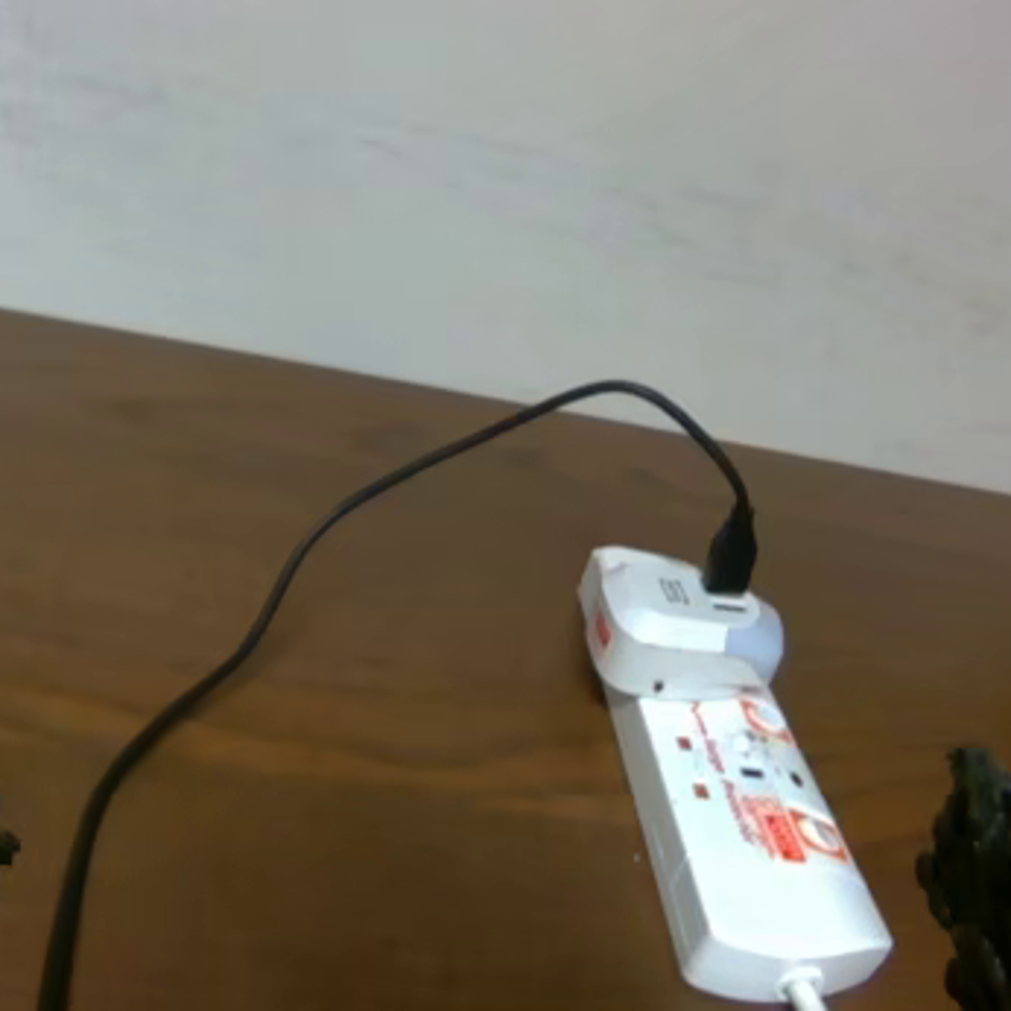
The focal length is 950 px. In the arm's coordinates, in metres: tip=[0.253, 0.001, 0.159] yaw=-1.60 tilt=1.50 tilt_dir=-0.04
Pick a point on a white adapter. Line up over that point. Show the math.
White adapter: at (775, 921)
Where the gripper would land: below the picture
Offset right in the picture ~ 0.123 m
Offset up in the picture ~ 0.120 m
Picture right, in the arm's axes = (cos(yaw), sin(yaw)) = (cos(-1.60), sin(-1.60)) = (-0.029, -1.000)
Picture up, in the arm's axes = (-sin(yaw), cos(yaw)) = (1.000, -0.029)
Move = offset right * picture right + offset up * picture up = 0.123 * (-0.029, -1.000) + 0.120 * (1.000, -0.029) = (0.116, -0.126) m
New position = tip + move = (0.253, 0.001) + (0.116, -0.126) = (0.369, -0.125) m
Distance to move = sqrt(0.116**2 + (-0.126)**2) = 0.171 m
Lined up before the move (within 0.02 m)? 0.171 >= 0.02, so no
